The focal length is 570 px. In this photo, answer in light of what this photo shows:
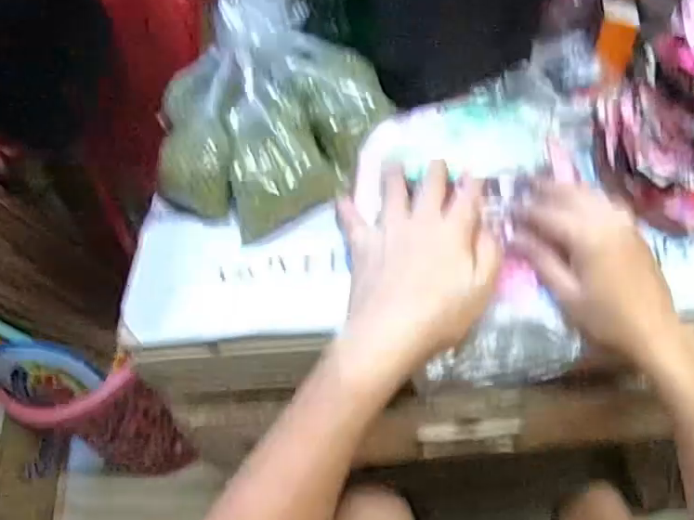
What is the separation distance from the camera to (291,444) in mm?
302

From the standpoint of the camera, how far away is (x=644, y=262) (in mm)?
308

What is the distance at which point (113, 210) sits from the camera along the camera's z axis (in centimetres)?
77.7

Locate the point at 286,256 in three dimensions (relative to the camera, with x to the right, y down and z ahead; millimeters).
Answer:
(-42, -3, 399)

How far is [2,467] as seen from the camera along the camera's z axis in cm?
95.0

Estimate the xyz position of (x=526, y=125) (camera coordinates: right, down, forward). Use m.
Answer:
(0.135, -0.109, 0.428)

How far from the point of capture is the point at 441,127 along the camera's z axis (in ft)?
1.448

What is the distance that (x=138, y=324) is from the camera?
382 millimetres

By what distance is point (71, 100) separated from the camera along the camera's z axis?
2.610 feet

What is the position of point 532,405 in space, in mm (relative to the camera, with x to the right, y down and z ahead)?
(144, 113, 418)

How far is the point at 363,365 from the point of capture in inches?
12.12

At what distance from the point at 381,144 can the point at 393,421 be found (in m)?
0.219

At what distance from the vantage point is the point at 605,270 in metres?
0.302
